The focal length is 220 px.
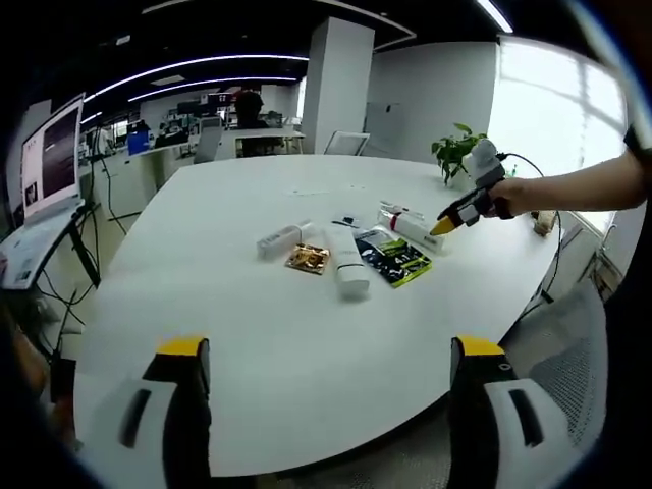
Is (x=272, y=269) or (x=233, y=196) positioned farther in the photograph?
(x=233, y=196)

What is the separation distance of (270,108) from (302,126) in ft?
10.82

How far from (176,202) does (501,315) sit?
842 mm

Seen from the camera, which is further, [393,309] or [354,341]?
[393,309]

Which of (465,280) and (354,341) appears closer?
(354,341)

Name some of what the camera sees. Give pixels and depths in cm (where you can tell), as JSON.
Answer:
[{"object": "large white round table", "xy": [305, 336], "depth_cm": 23.9}, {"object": "potted plant", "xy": [452, 153], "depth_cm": 86.1}, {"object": "bright window", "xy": [550, 113]}, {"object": "monitor", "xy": [51, 158]}]

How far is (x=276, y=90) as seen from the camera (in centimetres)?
492.8

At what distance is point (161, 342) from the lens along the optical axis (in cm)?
18.6

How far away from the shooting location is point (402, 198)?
687mm

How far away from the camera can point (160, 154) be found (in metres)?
1.80

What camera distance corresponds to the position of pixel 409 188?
0.80 metres

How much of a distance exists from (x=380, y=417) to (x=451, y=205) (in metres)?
0.36

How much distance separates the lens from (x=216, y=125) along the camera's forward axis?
3.11 meters

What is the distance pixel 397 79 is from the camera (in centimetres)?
265.6

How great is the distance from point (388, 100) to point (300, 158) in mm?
2963

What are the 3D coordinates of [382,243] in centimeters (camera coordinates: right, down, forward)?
(10.3, 0.1, 41.8)

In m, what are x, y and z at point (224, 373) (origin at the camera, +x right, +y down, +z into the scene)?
(-0.114, 0.140, 0.181)

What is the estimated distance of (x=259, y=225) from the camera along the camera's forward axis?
1.457ft
